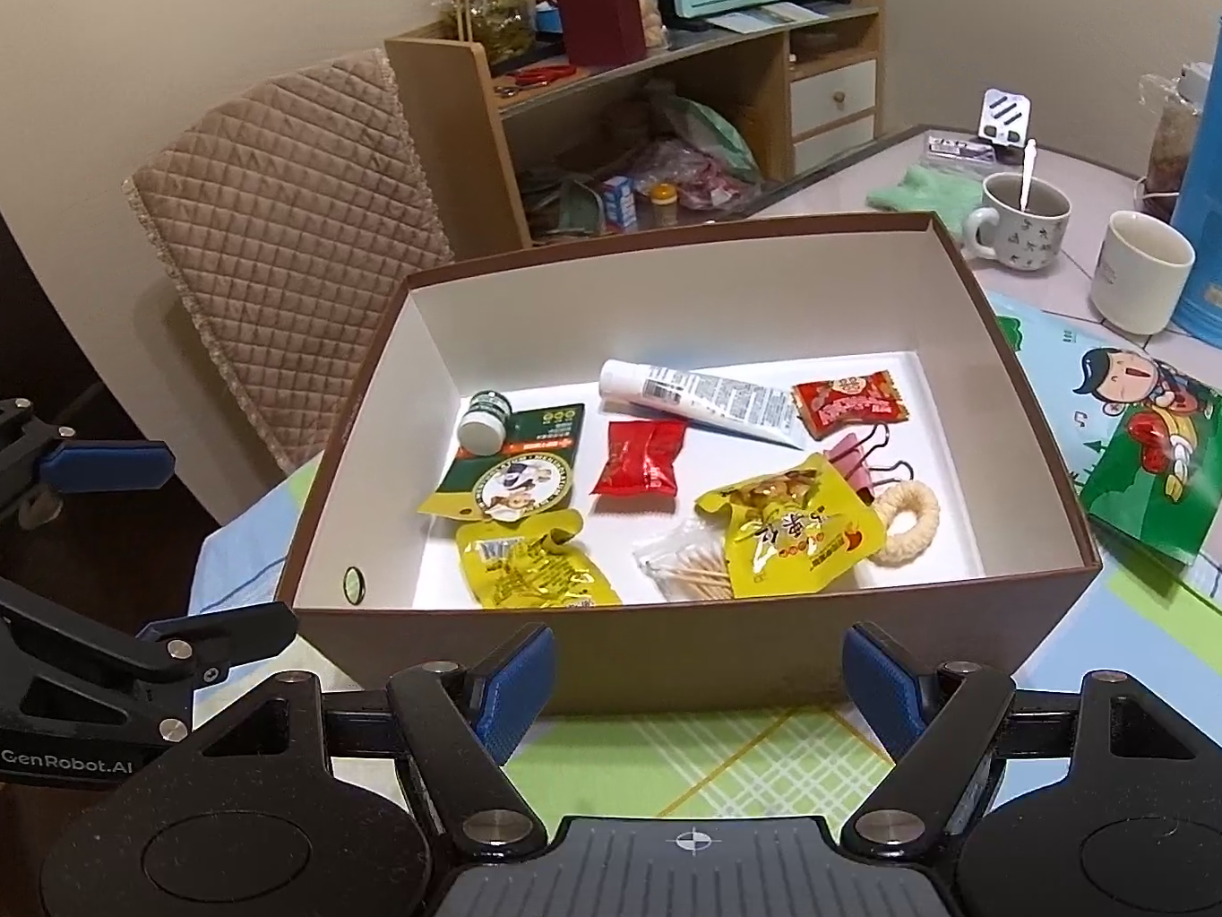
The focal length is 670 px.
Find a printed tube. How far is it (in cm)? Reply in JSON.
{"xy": [704, 396], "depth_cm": 42.5}
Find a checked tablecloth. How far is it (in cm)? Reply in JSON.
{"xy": [695, 759], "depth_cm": 30.7}
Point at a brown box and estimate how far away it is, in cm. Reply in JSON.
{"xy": [686, 661], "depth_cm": 26.7}
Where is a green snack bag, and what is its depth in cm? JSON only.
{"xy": [1161, 463], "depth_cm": 31.4}
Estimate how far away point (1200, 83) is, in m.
0.446
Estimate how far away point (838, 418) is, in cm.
41.1
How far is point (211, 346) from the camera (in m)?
0.771
